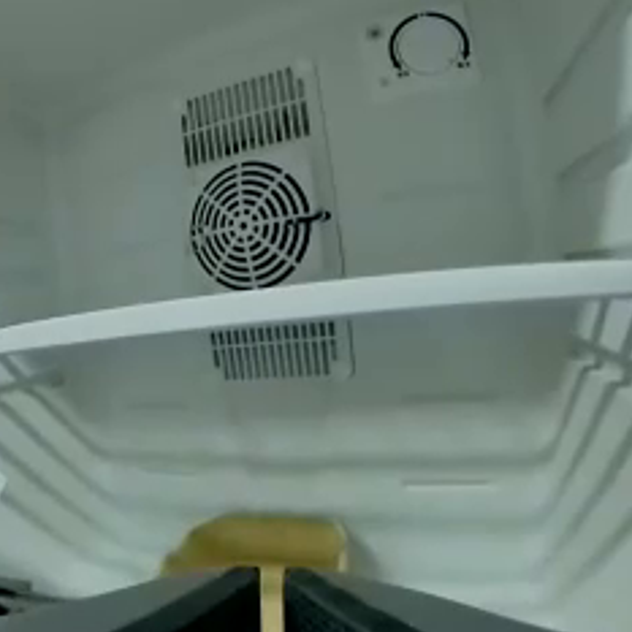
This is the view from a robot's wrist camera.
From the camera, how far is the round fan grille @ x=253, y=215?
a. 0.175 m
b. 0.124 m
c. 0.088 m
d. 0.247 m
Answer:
d
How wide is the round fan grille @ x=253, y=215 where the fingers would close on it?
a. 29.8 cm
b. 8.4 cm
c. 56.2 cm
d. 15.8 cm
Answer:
b
